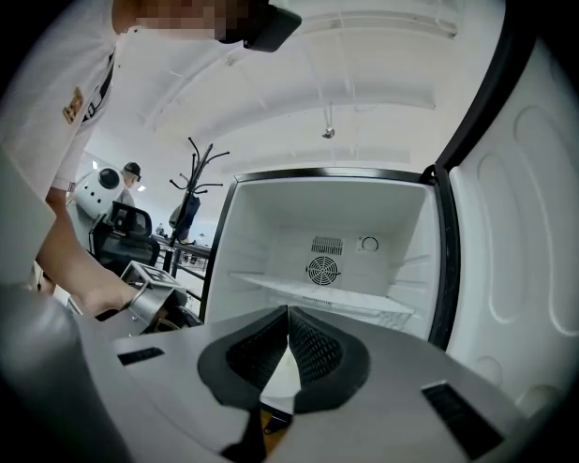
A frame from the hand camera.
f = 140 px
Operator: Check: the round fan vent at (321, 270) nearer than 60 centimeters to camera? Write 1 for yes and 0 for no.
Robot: 1
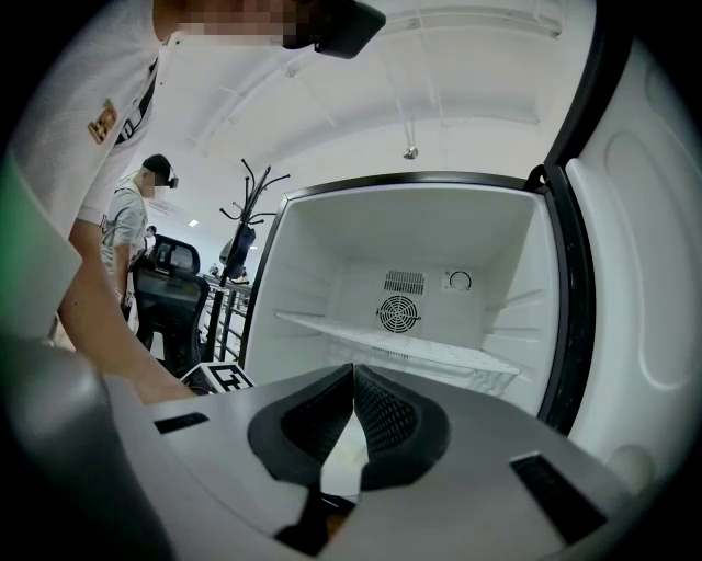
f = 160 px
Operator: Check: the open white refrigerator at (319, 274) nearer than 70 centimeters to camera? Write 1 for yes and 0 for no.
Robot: 1
